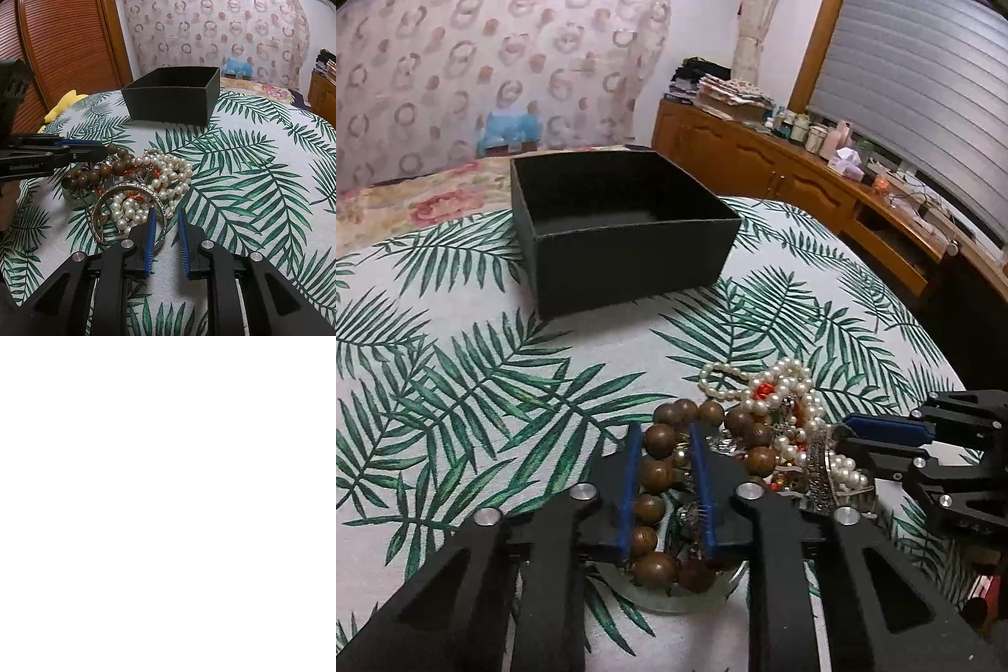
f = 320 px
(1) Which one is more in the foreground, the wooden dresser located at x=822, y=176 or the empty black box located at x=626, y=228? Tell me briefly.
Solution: The empty black box is nearer the lens.
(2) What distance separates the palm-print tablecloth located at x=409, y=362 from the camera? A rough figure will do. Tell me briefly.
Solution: 13 centimetres from the camera.
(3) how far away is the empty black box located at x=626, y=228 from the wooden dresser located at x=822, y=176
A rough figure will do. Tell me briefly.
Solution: Somewhere around 130 centimetres.
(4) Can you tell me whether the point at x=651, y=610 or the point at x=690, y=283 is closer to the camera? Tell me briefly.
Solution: It's the point at x=651, y=610.
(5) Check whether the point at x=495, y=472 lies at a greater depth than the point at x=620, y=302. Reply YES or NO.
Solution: NO
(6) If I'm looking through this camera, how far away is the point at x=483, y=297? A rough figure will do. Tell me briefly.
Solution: Its depth is about 17 centimetres.
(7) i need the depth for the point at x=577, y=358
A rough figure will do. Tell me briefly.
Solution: Estimated at 16 centimetres.
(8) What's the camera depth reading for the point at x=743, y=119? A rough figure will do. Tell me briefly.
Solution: 140 centimetres, roughly.
